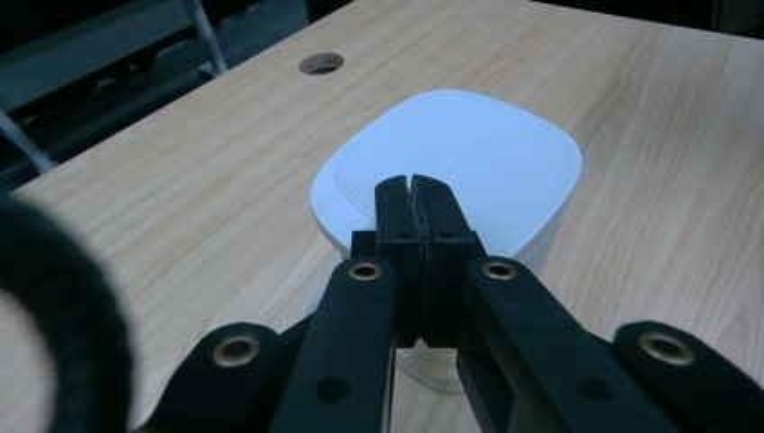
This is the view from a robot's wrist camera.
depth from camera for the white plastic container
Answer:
About 0.132 m.
